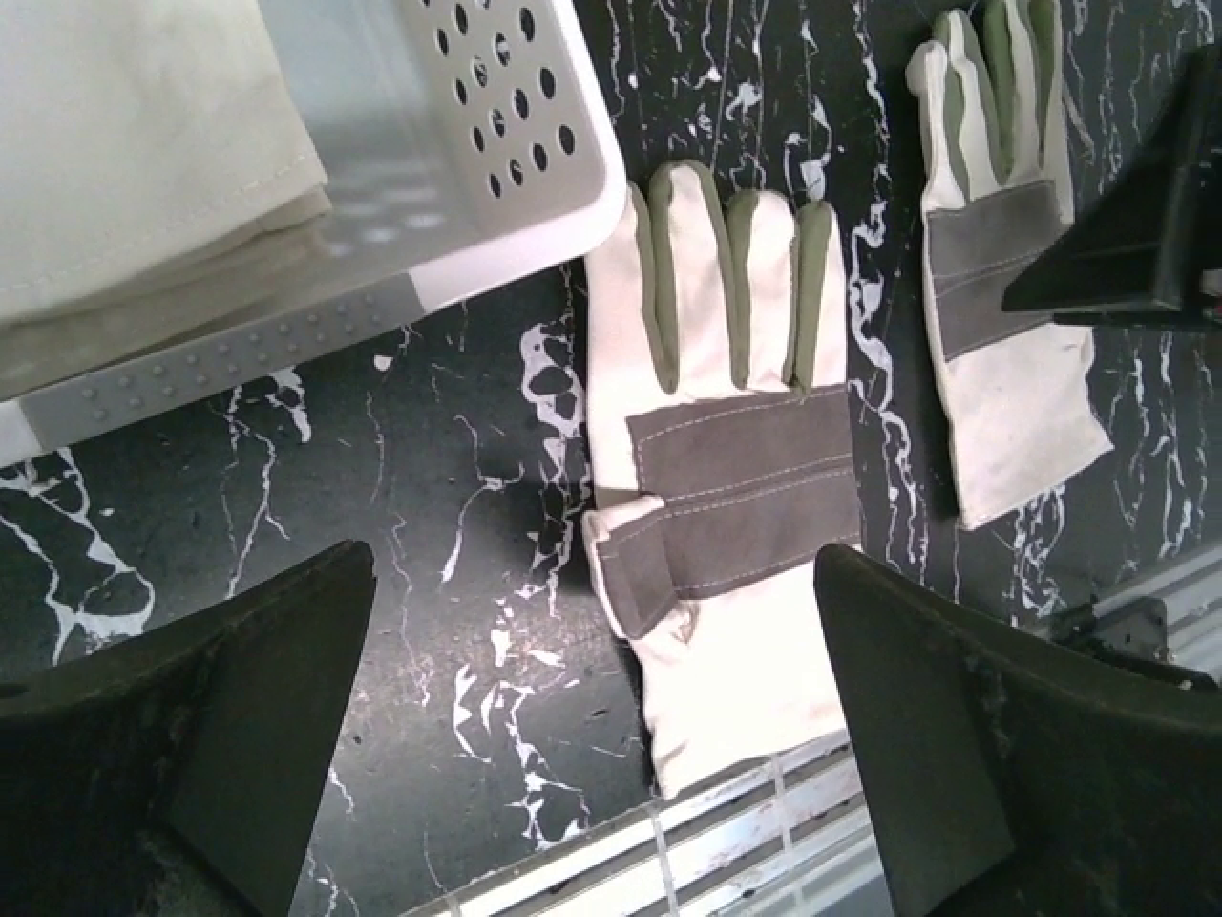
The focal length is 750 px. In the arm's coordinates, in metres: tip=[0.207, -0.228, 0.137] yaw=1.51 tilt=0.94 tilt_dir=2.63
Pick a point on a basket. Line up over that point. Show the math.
Basket: at (455, 113)
Going straight down, the gripper lands at: (407, 501)
Error right in the image ≈ 0.011 m
Error up in the image ≈ 0.126 m
Image right, in the arm's axes = (cos(yaw), sin(yaw)) = (cos(1.51), sin(1.51)) = (0.061, 0.998)
Image up, in the arm's axes = (-sin(yaw), cos(yaw)) = (-0.998, 0.061)
Move = error right · image right + error up · image up = 0.011 · (0.061, 0.998) + 0.126 · (-0.998, 0.061) = (-0.125, 0.019) m
Target = tip + move = (0.207, -0.228) + (-0.125, 0.019) = (0.082, -0.209) m
Length of the move = √((-0.125)² + 0.019²) = 0.126 m
Lined up before moving (within 0.02 m)? 0.126 ≥ 0.02, so no
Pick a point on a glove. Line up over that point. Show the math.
Glove: at (718, 402)
Going straight down, the gripper lands at: (407, 501)
Error right in the image ≈ 0.123 m
Error up in the image ≈ 0.036 m
Image right, in the arm's axes = (cos(yaw), sin(yaw)) = (cos(1.51), sin(1.51)) = (0.061, 0.998)
Image up, in the arm's axes = (-sin(yaw), cos(yaw)) = (-0.998, 0.061)
Move = error right · image right + error up · image up = 0.123 · (0.061, 0.998) + 0.036 · (-0.998, 0.061) = (-0.028, 0.125) m
Target = tip + move = (0.207, -0.228) + (-0.028, 0.125) = (0.179, -0.103) m
Length of the move = √((-0.028)² + 0.125²) = 0.128 m
Lined up before moving (within 0.02 m)? 0.128 ≥ 0.02, so no
